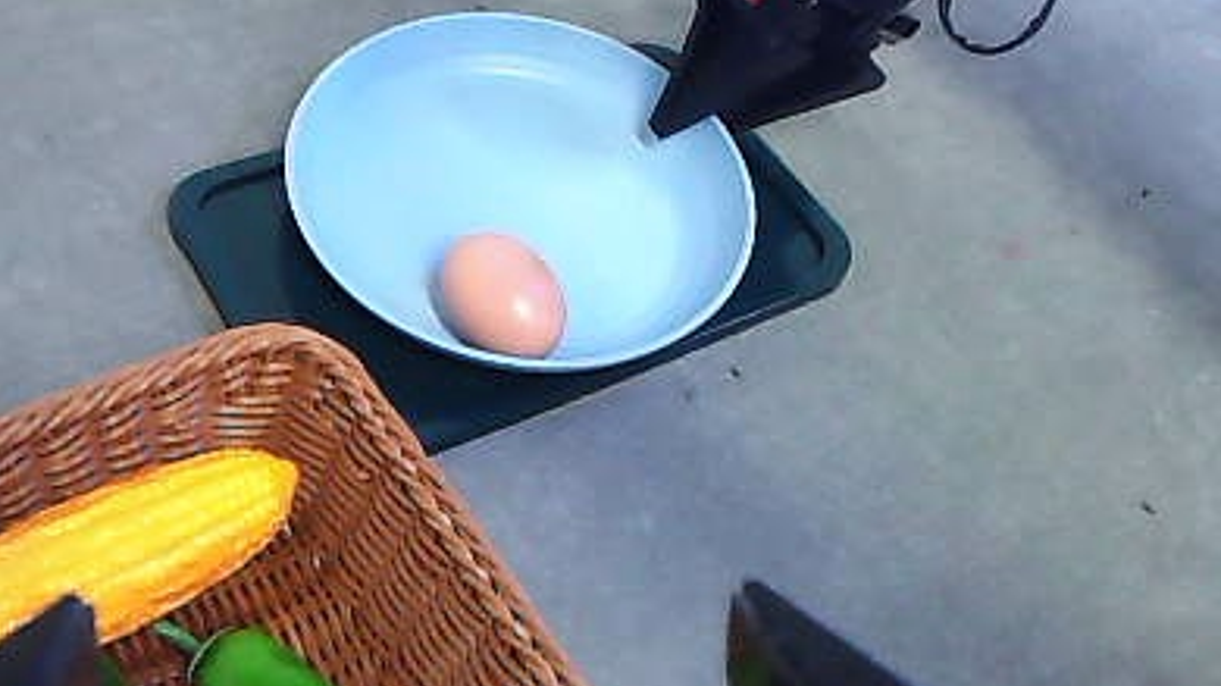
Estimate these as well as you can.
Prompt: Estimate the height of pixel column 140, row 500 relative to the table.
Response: 5.9 centimeters

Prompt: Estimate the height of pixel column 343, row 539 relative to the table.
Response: 2.5 centimeters

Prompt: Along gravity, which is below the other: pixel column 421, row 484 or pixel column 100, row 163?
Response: pixel column 100, row 163

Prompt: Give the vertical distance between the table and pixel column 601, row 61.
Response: 2.7 centimeters

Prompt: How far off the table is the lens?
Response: 46.0 centimeters

